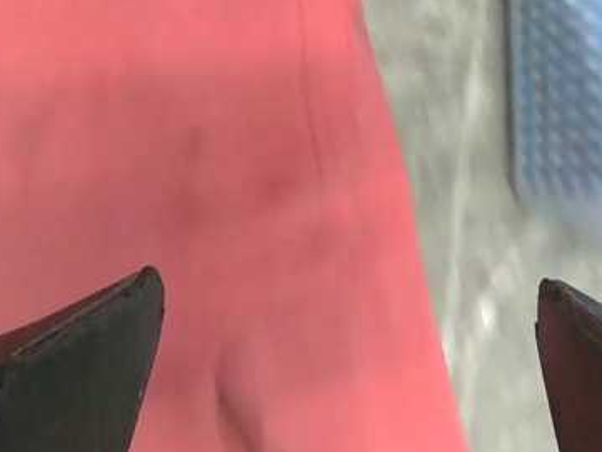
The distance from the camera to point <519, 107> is 13.1 inches.
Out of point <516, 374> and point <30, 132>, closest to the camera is point <30, 132>.
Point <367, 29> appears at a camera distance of 11.8 inches.
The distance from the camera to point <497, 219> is 13.8 inches.
